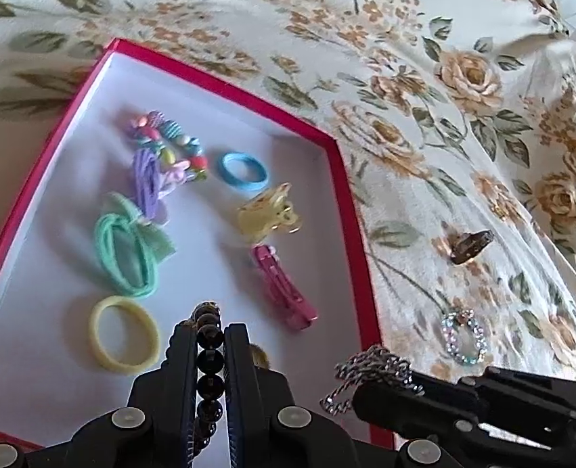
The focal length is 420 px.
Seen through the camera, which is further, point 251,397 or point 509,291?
point 509,291

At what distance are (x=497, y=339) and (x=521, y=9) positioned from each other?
76.1cm

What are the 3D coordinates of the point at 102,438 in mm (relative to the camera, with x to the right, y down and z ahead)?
(-35, 41, 69)

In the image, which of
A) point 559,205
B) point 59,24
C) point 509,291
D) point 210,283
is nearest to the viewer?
point 210,283

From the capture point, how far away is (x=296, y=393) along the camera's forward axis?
0.23m

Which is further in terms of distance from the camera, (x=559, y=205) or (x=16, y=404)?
(x=559, y=205)

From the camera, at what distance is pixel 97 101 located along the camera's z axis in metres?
0.26

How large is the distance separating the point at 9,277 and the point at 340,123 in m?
0.37

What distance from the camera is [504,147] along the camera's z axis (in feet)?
2.54

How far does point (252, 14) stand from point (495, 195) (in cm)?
45.7

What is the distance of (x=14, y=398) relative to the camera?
137 mm

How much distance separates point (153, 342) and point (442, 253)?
1.057 feet

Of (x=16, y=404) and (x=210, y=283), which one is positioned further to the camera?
(x=210, y=283)

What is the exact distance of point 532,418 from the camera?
16.2cm

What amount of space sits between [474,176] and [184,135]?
49.2 centimetres

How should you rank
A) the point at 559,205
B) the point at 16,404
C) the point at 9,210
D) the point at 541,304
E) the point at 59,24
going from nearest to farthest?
the point at 16,404
the point at 9,210
the point at 59,24
the point at 541,304
the point at 559,205

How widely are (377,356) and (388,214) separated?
0.24m

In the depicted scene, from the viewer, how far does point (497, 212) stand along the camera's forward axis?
570 mm

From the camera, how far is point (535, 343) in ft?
1.35

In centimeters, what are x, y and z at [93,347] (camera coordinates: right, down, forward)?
(-8.6, 5.2, 16.9)

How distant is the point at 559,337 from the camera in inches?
18.33

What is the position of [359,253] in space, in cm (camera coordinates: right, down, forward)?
(5.1, 1.4, 29.6)

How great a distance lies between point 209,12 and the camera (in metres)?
0.46
